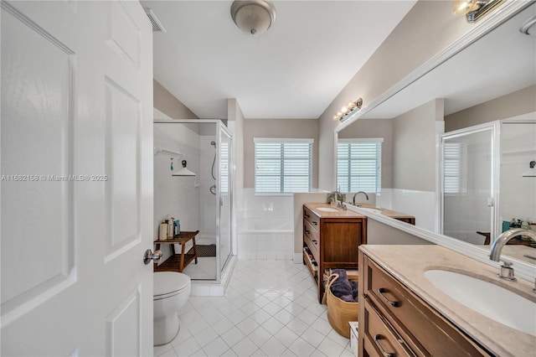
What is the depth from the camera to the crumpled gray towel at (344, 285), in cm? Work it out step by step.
Edge pixels: (344, 269), (344, 301)
Actual size across the view: about 27.9 cm
Apparent size = 301 - 269 = 32 px
Focal length: about 200 px
Depth = focal length * actual size / apparent size = 200 * 27.9 / 32 = 174.4 cm
